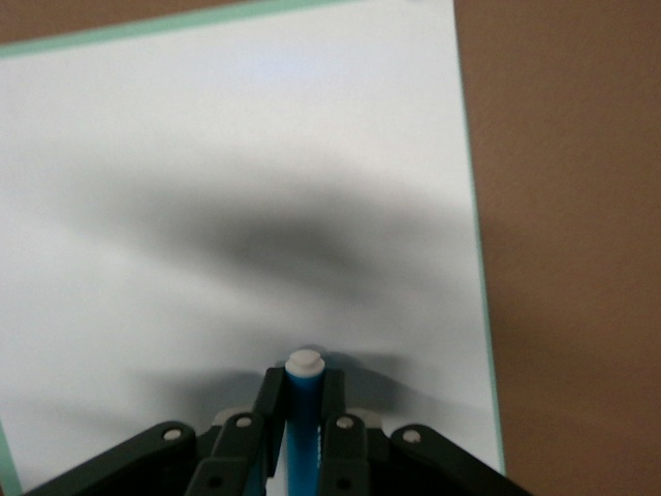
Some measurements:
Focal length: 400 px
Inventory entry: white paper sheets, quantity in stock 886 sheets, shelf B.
what is distance of the surface at (606, 19) to the camera
Report lengths in cm. 15.3
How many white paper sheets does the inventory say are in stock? 886 sheets
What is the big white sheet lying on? The white sheet is lying on a brown surface.
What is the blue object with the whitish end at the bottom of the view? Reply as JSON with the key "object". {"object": "marker"}
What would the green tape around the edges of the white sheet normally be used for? Tape like that is normally used to hold things in place or mark off an edge.
